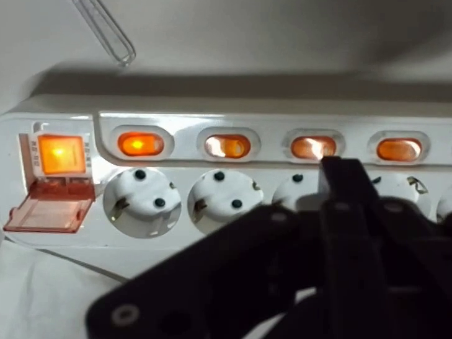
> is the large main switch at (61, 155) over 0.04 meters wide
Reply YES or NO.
NO
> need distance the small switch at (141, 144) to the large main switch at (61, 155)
It's about 0.039 meters.
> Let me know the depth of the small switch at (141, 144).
The depth is 0.219 meters.
